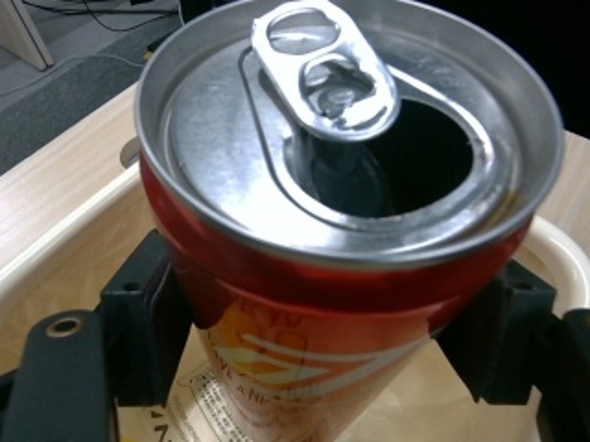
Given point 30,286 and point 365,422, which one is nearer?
point 30,286

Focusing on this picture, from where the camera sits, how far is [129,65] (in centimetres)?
146.6

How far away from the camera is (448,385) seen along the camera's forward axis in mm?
232

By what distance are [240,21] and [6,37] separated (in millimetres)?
1843

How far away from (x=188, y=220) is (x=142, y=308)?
0.93 inches

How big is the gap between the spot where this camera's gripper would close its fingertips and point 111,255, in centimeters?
8.5

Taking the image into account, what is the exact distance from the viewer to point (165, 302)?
7.6 cm

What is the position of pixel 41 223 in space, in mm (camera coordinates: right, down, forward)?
(-202, 2, 309)

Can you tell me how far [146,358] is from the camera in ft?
0.235

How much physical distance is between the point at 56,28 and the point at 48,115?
532 millimetres

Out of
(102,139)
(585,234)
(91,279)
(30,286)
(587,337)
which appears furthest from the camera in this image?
(102,139)

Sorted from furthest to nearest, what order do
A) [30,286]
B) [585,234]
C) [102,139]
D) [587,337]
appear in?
[102,139] > [585,234] > [30,286] > [587,337]

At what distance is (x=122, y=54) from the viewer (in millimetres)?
1501

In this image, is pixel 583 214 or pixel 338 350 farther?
pixel 583 214

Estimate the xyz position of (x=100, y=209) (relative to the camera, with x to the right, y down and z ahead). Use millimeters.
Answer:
(-69, -4, 138)

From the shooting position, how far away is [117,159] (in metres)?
0.350

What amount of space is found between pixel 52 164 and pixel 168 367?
1.106ft

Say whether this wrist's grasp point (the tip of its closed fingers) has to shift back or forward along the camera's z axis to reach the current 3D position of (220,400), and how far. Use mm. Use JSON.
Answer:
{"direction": "forward", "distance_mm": 118}

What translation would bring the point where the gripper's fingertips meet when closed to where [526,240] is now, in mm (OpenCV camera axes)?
(77, -1, 30)

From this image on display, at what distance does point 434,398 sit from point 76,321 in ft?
0.726

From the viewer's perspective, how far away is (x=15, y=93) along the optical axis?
137.3cm

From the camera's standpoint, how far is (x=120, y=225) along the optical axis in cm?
14.9

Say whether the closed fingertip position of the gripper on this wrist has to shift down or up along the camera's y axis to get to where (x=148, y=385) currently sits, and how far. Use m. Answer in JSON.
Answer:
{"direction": "down", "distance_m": 0.023}

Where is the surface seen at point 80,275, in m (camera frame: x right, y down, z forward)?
(-0.078, 0.020, 0.142)

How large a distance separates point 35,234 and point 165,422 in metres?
0.183

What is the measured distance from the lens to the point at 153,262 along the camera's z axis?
0.262 feet

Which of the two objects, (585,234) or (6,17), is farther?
(6,17)
